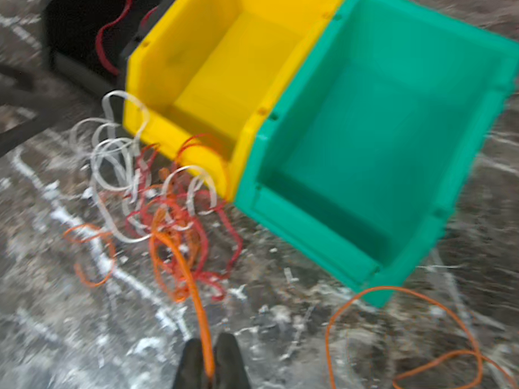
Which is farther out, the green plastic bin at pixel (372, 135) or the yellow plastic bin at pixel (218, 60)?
the yellow plastic bin
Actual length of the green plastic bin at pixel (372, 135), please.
182 mm
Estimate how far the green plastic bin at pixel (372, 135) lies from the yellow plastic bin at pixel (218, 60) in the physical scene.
158 mm
